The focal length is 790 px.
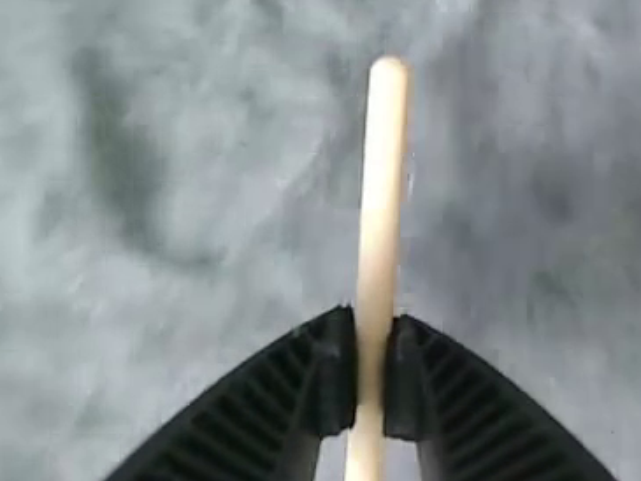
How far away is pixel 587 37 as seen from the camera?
122 mm

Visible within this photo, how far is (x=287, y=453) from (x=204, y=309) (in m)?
0.052

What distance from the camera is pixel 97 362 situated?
0.153m

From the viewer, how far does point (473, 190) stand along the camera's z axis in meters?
0.134

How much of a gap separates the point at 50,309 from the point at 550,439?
94 mm

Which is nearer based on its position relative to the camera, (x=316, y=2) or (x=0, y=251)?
(x=316, y=2)

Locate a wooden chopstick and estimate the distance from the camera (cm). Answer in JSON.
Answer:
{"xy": [380, 172], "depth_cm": 11.8}

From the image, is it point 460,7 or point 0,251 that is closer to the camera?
point 460,7

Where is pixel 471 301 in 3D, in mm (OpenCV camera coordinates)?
(27, 11, 142)

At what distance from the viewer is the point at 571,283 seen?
0.139 m

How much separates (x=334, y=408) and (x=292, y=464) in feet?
0.053

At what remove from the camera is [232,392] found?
10.8 centimetres

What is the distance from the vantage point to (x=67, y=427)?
0.159 m

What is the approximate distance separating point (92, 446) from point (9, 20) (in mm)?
79

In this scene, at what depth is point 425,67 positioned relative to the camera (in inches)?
5.01

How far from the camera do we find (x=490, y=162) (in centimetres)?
13.2

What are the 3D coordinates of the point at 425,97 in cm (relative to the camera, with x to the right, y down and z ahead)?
(1.7, -2.4, 12.9)
